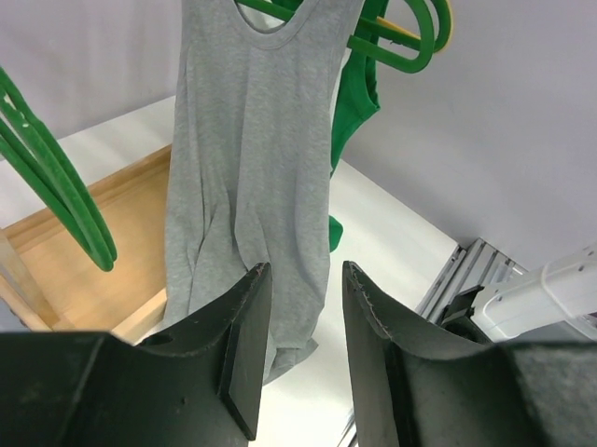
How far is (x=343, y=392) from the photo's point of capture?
53.1 cm

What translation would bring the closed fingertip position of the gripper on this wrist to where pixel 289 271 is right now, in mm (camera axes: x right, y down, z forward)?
(-22, 54, 415)

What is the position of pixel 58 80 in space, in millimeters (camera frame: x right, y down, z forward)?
(-427, -251, 628)

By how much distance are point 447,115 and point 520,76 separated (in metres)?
0.14

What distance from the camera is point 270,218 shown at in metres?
0.55

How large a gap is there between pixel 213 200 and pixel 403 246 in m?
0.40

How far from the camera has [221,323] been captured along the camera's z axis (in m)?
0.08

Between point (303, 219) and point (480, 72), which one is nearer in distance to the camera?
point (303, 219)

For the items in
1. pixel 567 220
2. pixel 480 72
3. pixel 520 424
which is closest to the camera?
pixel 520 424

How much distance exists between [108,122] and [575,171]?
34.42 inches

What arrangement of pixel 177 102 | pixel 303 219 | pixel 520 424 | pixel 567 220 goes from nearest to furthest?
pixel 520 424
pixel 177 102
pixel 303 219
pixel 567 220

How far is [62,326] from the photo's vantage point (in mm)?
486

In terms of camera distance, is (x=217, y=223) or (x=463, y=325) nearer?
(x=463, y=325)

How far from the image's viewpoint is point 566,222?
657 millimetres

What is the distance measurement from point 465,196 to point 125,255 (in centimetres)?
65.1

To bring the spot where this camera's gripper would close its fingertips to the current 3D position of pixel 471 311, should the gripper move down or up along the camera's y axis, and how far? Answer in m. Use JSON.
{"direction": "down", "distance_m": 0.096}

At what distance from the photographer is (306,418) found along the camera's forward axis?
495 mm

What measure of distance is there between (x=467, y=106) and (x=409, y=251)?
291mm

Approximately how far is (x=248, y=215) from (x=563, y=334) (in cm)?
64.0

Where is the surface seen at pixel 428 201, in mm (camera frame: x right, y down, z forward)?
(277, -50, 804)

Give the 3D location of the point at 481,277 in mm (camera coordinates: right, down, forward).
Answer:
(359, 109, 728)

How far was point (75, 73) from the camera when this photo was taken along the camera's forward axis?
2.106 feet

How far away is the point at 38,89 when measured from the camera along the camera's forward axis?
24.07 inches

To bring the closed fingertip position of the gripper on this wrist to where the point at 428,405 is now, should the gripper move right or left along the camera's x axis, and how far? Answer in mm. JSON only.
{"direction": "right", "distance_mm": 17}

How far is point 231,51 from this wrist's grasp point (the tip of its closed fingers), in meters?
0.37

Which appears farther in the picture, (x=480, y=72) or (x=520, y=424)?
(x=480, y=72)

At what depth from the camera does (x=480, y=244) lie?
2.569ft
